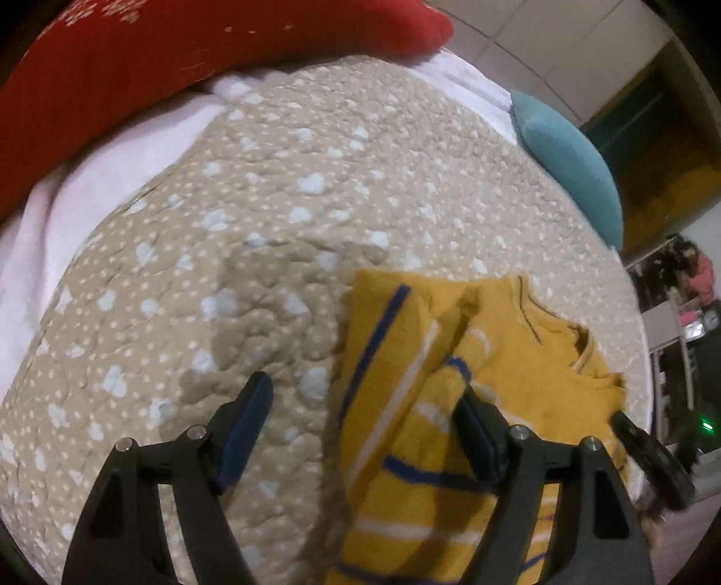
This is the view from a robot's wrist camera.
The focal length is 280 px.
the beige dotted bedspread near (280, 216) camera depth (inches):
6
the teal pillow near (572, 167) camera depth (inches):
16
the yellow striped sweater near (406, 450) camera depth (inches):
3
point (291, 450) camera depth (inches):
4
point (129, 370) camera depth (inches):
4
point (223, 329) camera depth (inches):
5
